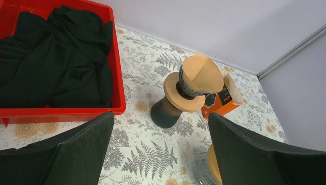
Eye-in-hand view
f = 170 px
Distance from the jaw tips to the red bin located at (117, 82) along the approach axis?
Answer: 21.9cm more.
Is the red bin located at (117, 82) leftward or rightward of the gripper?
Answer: I'm going with left.
